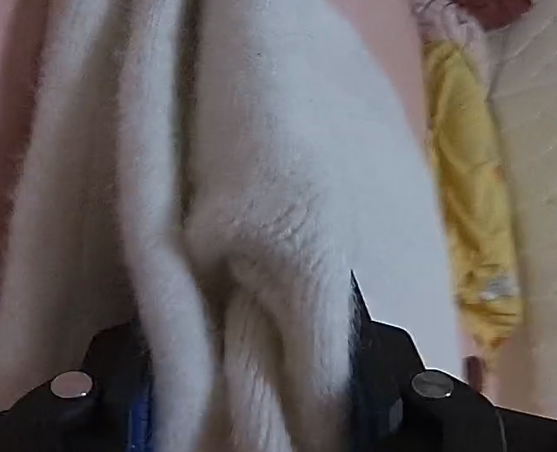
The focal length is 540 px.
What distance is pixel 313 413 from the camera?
0.292ft

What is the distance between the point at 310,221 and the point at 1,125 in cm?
8.9

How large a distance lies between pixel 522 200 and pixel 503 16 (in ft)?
1.789

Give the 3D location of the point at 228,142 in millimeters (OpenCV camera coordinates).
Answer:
(-10, -16, 104)

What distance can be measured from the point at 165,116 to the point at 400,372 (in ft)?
0.228

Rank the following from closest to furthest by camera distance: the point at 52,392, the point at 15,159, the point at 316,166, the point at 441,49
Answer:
the point at 52,392 → the point at 316,166 → the point at 15,159 → the point at 441,49

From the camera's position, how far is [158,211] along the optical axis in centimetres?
10.2

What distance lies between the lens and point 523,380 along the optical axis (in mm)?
1027

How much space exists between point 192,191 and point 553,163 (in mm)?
1273

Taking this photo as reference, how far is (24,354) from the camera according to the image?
4.35 inches

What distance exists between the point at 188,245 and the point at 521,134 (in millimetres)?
1323

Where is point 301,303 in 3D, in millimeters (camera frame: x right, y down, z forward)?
(4, 13, 92)

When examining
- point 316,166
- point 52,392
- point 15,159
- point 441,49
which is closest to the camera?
point 52,392

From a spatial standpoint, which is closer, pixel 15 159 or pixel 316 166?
pixel 316 166

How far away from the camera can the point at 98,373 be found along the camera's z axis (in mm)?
87

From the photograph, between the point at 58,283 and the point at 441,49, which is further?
the point at 441,49

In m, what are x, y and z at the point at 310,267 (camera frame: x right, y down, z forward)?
(0.006, 0.007, 0.093)

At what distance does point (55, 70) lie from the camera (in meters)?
0.124

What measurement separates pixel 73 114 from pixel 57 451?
0.277ft

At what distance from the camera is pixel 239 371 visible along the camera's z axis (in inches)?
3.65

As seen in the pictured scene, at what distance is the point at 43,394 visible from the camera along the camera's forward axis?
7.9 centimetres

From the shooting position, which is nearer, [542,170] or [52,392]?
[52,392]

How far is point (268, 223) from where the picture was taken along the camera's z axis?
9.5 centimetres
